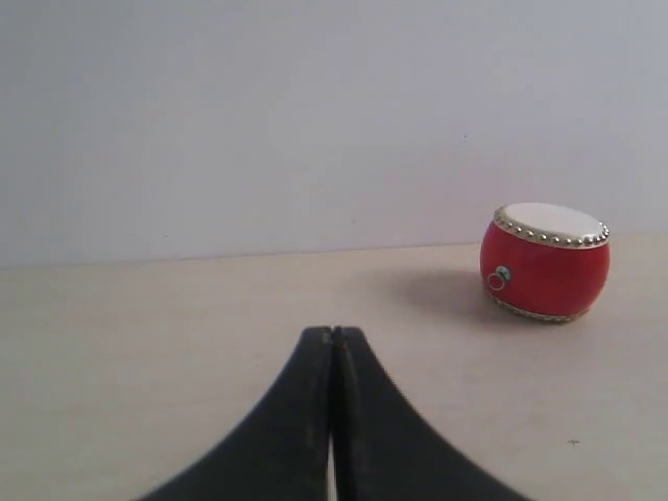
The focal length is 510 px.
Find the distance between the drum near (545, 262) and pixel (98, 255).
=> approximately 0.526 m
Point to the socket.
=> not found
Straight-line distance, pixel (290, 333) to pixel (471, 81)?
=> approximately 0.394 m
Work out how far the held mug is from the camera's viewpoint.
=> not in this picture
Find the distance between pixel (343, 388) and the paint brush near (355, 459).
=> paint brush not visible
